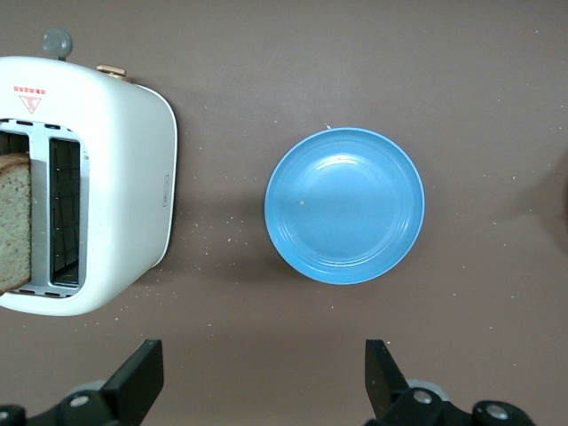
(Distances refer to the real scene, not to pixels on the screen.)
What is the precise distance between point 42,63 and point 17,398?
0.50 m

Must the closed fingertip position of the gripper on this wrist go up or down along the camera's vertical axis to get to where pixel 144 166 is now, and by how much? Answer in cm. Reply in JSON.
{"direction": "up", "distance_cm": 11.1}

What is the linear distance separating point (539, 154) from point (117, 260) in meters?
0.51

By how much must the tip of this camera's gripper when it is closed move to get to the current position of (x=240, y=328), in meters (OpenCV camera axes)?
(-0.056, 0.096, 0.322)

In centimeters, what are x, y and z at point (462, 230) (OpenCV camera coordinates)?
(23.6, 1.8, 46.0)

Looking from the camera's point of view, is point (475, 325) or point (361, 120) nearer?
point (361, 120)

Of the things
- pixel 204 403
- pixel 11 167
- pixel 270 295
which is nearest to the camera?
pixel 11 167

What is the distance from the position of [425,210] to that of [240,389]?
14.50 inches

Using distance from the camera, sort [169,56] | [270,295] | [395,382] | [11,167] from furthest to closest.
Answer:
[270,295] > [169,56] > [11,167] > [395,382]

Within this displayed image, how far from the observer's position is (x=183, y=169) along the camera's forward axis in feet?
1.45

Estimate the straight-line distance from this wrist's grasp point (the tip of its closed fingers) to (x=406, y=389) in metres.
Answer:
0.07

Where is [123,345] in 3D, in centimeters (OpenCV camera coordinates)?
(-23.4, 18.5, 49.0)

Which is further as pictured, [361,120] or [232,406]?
[232,406]

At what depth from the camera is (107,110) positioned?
0.907 ft

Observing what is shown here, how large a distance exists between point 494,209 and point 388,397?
0.42 metres

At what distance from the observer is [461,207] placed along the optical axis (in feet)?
1.49

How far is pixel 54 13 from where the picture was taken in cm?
40.2

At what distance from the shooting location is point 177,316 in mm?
481

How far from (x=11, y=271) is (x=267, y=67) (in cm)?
33.3

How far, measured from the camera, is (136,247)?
34.1 cm

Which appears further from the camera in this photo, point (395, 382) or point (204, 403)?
point (204, 403)

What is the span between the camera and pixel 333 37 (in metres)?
0.41

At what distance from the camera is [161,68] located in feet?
1.36

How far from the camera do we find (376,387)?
129 mm

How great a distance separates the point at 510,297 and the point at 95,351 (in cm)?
59.7

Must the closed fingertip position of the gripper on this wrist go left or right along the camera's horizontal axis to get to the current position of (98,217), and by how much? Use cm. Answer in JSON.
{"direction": "left", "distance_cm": 14.8}

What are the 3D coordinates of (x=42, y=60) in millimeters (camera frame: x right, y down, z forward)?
(-193, -123, 268)
